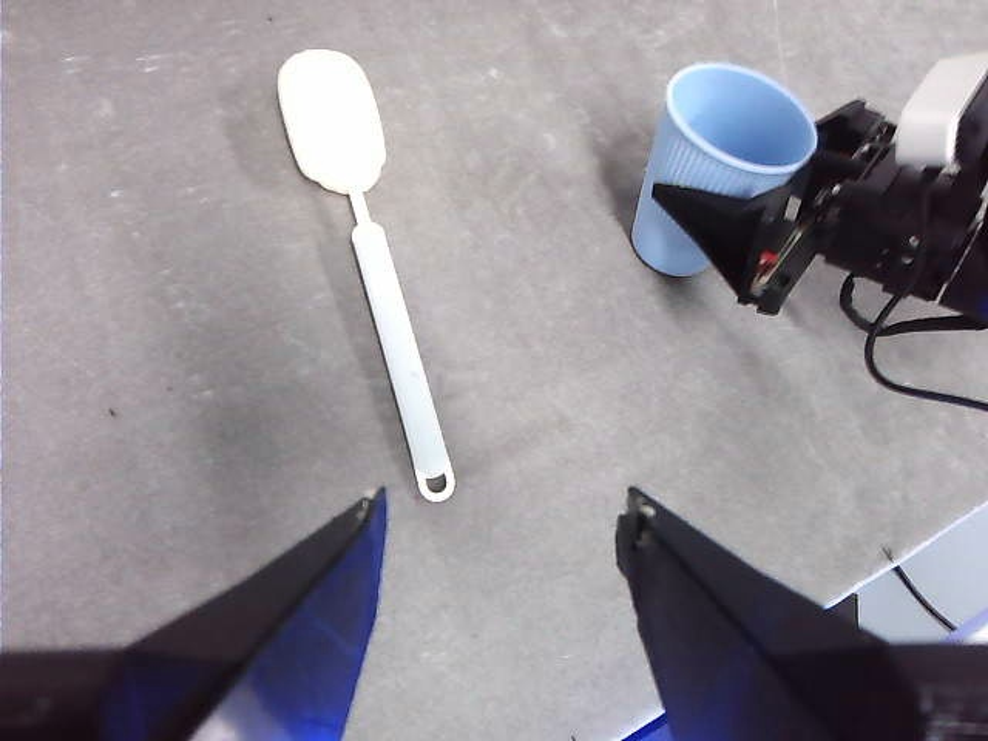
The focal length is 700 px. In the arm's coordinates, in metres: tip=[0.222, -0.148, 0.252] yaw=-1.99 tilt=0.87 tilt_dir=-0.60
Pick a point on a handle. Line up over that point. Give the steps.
Handle: pixel (423, 433)
Spot straight below the gripper: (405, 674)
Error right in the picture ≈ 0.000 m
Error up in the picture ≈ 0.115 m
Picture right, in the arm's axes = (cos(yaw), sin(yaw)) = (cos(-1.99), sin(-1.99)) = (-0.407, -0.913)
Picture up, in the arm's axes = (-sin(yaw), cos(yaw)) = (0.913, -0.407)
Move = error right × picture right + error up × picture up = 0.000 × (-0.407, -0.913) + 0.115 × (0.913, -0.407) = (0.105, -0.047) m
Goal = tip + move = (0.222, -0.148) + (0.105, -0.047) = (0.327, -0.195) m
Length of the move = √(0.105² + (-0.047)²) = 0.115 m
Lined up already (within 0.02 m)? 0.115 ≥ 0.02, so no
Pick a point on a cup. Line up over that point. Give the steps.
Cup: pixel (735, 135)
Spot straight below the gripper: (405, 674)
Error right in the picture ≈ 0.176 m
Error up in the picture ≈ 0.300 m
Picture right, in the arm's axes = (cos(yaw), sin(yaw)) = (cos(-1.99), sin(-1.99)) = (-0.407, -0.913)
Picture up, in the arm's axes = (-sin(yaw), cos(yaw)) = (0.913, -0.407)
Move = error right × picture right + error up × picture up = 0.176 × (-0.407, -0.913) + 0.300 × (0.913, -0.407) = (0.202, -0.283) m
Goal = tip + move = (0.222, -0.148) + (0.202, -0.283) = (0.424, -0.431) m
Length of the move = √(0.202² + (-0.283)²) = 0.348 m
Lined up already (within 0.02 m)? 0.348 ≥ 0.02, so no
